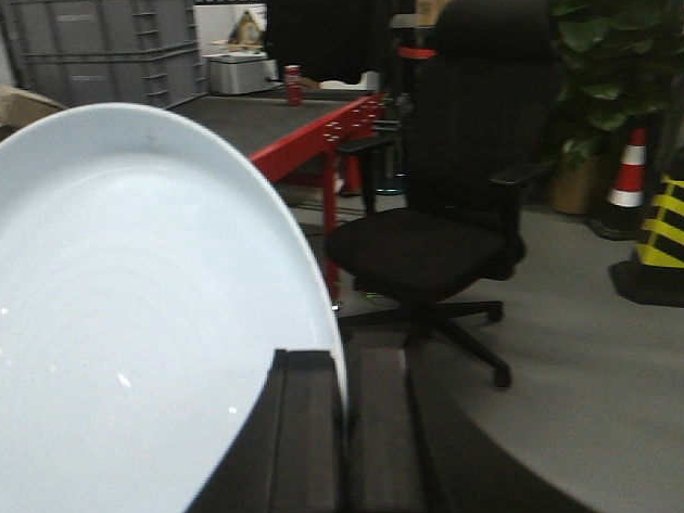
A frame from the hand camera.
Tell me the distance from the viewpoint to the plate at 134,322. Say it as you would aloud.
seventeen centimetres
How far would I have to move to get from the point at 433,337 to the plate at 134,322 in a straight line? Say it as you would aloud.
one hundred eighty-four centimetres
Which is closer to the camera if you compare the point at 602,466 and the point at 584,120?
the point at 602,466
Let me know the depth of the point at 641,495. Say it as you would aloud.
one hundred thirty-four centimetres
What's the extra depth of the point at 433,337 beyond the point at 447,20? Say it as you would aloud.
thirty-one centimetres
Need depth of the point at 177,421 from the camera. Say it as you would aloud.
sixteen centimetres
